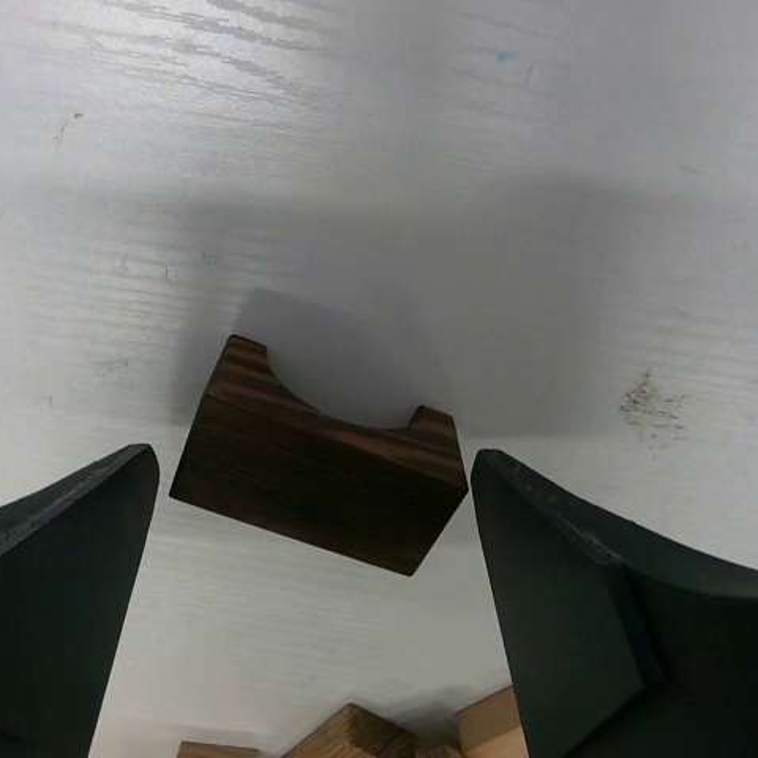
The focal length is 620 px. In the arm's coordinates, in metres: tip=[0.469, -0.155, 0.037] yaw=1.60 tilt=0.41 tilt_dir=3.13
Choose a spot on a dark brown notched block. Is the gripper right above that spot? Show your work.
Dark brown notched block: at (362, 493)
Going straight down, the gripper lands at: (314, 458)
Gap right in the picture ≈ 0.010 m
Gap up in the picture ≈ 0.003 m
Picture right, in the arm's axes = (cos(yaw), sin(yaw)) = (cos(1.60), sin(1.60)) = (-0.029, 1.000)
Picture up, in the arm's axes = (-sin(yaw), cos(yaw)) = (-1.000, -0.029)
Move = gap right × picture right + gap up × picture up = 0.010 × (-0.029, 1.000) + 0.003 × (-1.000, -0.029) = (-0.003, 0.010) m
Target = tip + move = (0.469, -0.155) + (-0.003, 0.010) = (0.466, -0.145) m
Distance to move = √((-0.003)² + 0.010²) = 0.010 m
Lined up (within 0.02 m)? 0.010 < 0.02, so yes
